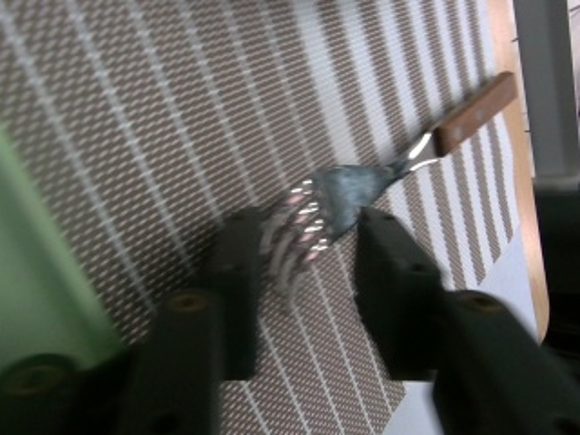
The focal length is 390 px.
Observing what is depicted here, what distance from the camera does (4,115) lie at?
2.57 inches

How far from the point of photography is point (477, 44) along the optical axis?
0.610 feet

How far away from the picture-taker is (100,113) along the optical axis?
0.08 meters

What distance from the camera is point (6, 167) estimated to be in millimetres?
64

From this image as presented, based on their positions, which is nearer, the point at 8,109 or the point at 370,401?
the point at 8,109

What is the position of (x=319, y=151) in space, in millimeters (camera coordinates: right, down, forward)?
(9, -20, 120)

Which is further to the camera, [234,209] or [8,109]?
[234,209]

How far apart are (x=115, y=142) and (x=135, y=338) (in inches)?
1.56

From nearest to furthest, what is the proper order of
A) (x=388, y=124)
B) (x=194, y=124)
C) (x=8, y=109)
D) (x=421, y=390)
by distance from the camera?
(x=8, y=109) < (x=194, y=124) < (x=388, y=124) < (x=421, y=390)

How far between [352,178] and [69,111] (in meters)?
0.08

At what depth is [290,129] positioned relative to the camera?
0.365 ft

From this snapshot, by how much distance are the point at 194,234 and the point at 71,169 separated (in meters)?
0.03

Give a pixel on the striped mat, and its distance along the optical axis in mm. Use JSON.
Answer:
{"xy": [115, 136], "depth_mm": 79}

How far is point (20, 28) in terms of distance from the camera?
67mm

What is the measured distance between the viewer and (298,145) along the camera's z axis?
0.11m

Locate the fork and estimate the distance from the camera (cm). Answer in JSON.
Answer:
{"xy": [343, 205], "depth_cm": 11.8}

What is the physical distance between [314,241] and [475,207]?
0.395 ft

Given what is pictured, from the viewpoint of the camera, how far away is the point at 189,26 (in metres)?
0.09

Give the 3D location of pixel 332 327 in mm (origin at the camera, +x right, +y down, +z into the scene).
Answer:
(14, 36, 130)
